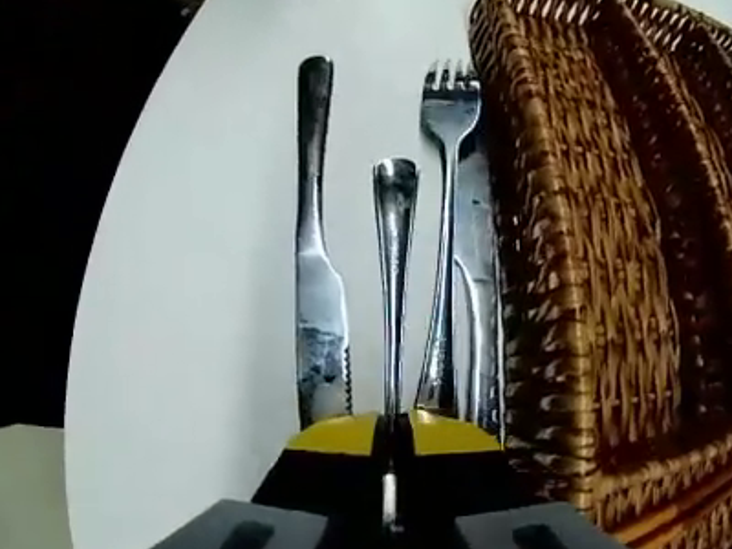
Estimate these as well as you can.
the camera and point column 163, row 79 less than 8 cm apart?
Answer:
no
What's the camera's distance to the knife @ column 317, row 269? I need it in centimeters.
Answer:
15.2 cm
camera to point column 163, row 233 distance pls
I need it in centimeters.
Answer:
16.2 cm
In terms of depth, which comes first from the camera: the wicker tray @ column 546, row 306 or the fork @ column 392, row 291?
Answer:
the wicker tray
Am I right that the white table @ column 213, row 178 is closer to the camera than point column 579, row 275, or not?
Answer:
no
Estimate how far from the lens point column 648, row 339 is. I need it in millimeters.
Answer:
129 mm
